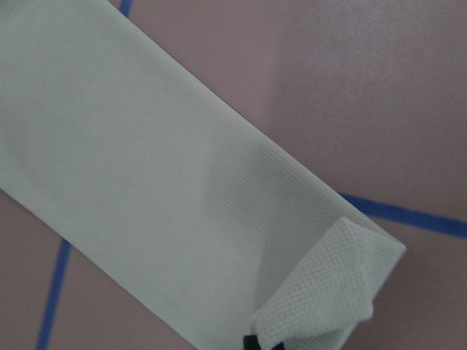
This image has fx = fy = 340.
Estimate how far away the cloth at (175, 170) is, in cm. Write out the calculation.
Real size ≈ 15.4 cm
Edges: (98, 265), (228, 106)
Apparent size = √((228 - 98)² + (265 - 106)²) = 205 px
Depth = focal length × real size / apparent size = 340 × 15.4 / 205 = 25.5 cm
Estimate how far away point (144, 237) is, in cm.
24.8
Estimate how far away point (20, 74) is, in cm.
28.3
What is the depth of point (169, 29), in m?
0.257
